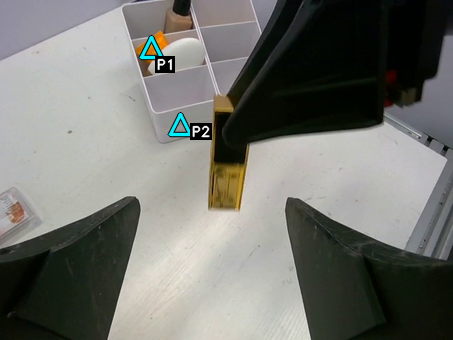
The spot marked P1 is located 31 cm from the end effector's fingertips.
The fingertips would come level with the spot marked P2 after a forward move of 23 cm.
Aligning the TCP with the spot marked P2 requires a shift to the left.
